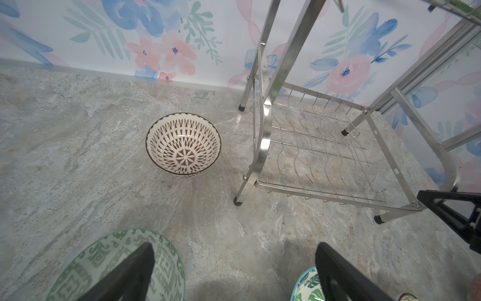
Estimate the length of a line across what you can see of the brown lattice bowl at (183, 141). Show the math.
Actual size ≈ 10.4 cm
Edge pixels: (175, 174), (190, 113)
Apparent size = √((190 − 175)² + (174 − 113)²) = 63 px
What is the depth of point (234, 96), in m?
0.45
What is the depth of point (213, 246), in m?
0.25
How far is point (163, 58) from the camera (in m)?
0.40
